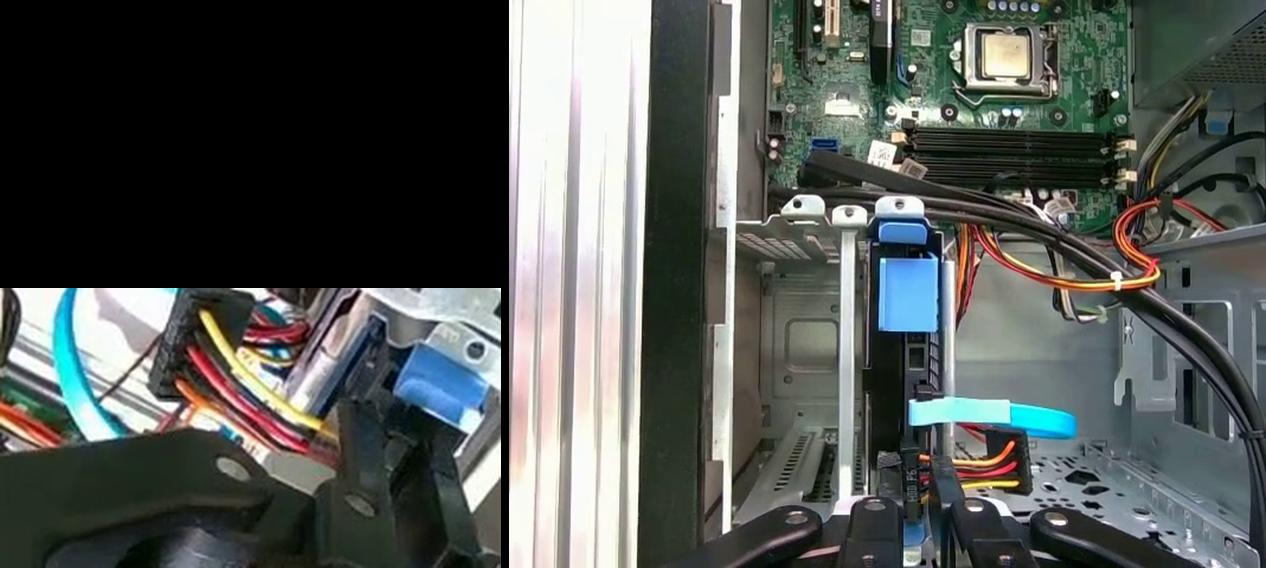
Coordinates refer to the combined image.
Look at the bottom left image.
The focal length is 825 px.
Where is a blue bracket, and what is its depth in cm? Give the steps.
Pixel: (439, 381)
Edges: (401, 366), (483, 408)
Size in the image = √((483 - 401)² + (408 - 366)²) = 92 px
Actual size ≈ 1.7 cm
Distance from the camera = focal length × actual size / size in the image = 825 × 1.7 / 92 = 15.2 cm
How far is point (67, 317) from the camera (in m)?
0.16
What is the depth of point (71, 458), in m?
0.10
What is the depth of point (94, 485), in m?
0.10
